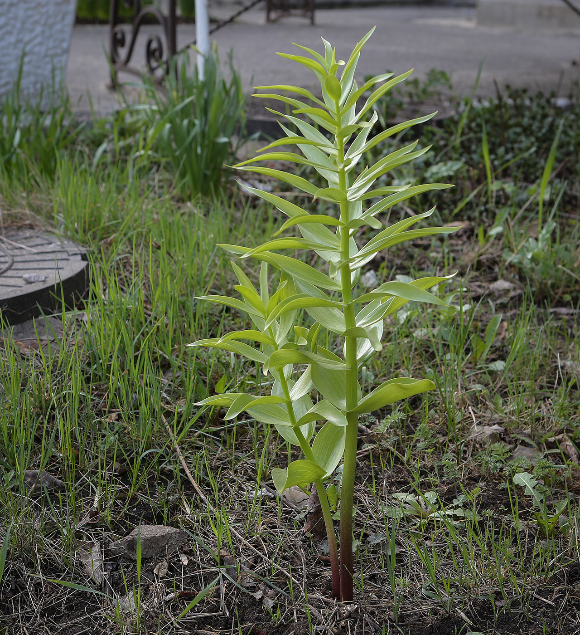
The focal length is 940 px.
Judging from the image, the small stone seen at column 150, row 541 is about 3.3 inches long.
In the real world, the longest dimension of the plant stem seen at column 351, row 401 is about 17.8 inches.
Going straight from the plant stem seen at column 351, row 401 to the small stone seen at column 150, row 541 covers 11.8 inches.
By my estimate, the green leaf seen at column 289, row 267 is 34.7 inches from the camera.
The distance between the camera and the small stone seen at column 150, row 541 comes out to 40.7 inches.
